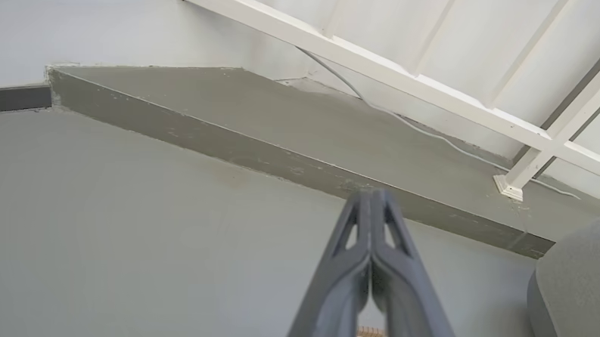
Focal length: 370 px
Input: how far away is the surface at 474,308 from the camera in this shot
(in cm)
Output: I'd estimate 66.3 centimetres.
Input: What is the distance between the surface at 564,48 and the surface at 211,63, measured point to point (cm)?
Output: Around 88.2 centimetres.
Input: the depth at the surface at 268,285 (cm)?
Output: Approximately 58.1 centimetres.
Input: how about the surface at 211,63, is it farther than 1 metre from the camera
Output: no
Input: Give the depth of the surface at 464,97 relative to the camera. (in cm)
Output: 75.2 centimetres from the camera.
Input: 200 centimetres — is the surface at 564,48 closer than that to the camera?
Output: yes
